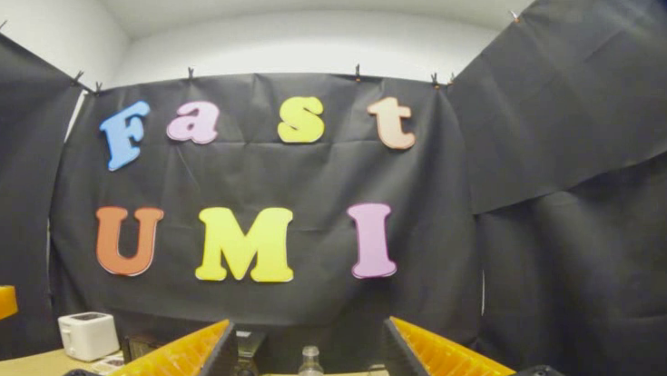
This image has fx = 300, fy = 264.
Are the camera and point (x=170, y=108) separated by more than 56 cm?
Answer: yes
Could you check which is nearer to the camera, point (x=91, y=262) or point (x=493, y=30)?
Answer: point (x=91, y=262)
How far off is point (x=281, y=320) from whoever took this picture in centimeters?
Answer: 90
Am I right that point (x=424, y=94) is closer to the camera than point (x=467, y=24), or not?
Answer: yes
Tell me if point (x=68, y=114) is nearer to the camera than 70 cm.
Answer: no
If I drew a straight line from point (x=467, y=24) to point (x=91, y=262), how long would it be in centimeters?
Answer: 369
What is the direct line distance between point (x=170, y=108) and point (x=493, y=30) in centimeters?
Answer: 324
